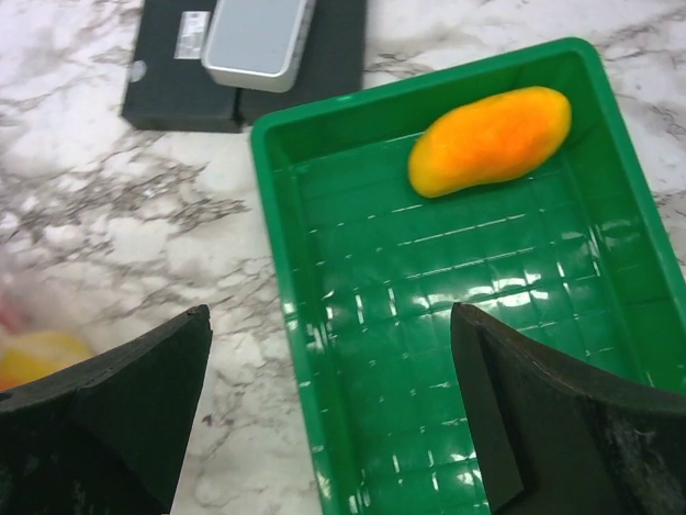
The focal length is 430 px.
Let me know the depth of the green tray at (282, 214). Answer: 299 millimeters
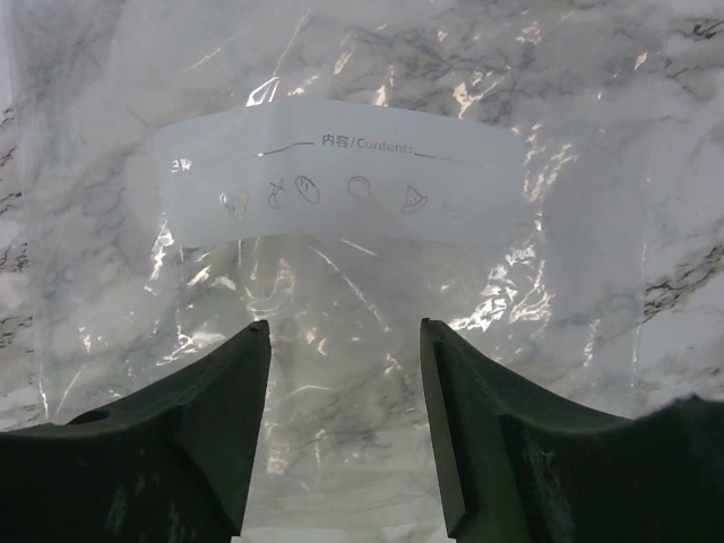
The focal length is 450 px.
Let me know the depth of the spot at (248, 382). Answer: 120 millimeters
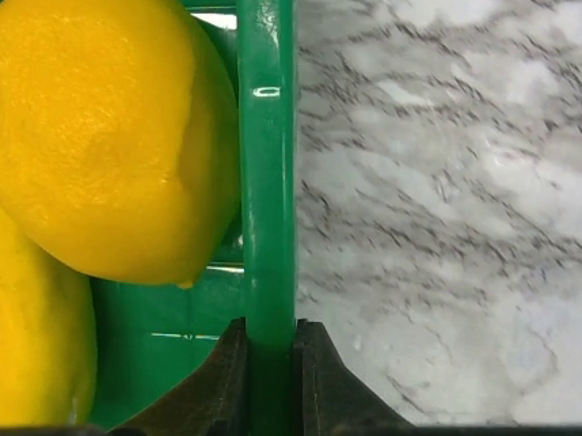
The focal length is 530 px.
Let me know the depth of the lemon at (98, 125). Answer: 119 millimeters
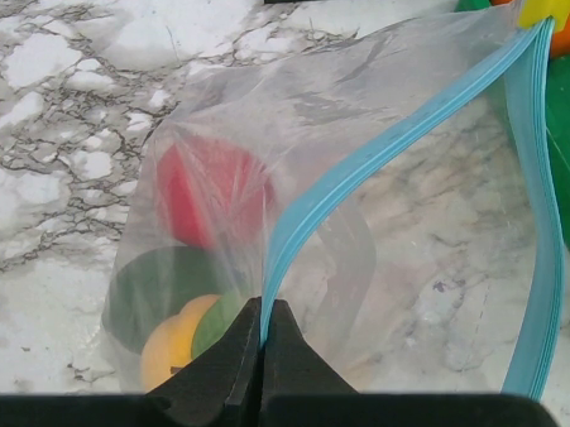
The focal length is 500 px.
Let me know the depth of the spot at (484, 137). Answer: 385 millimeters
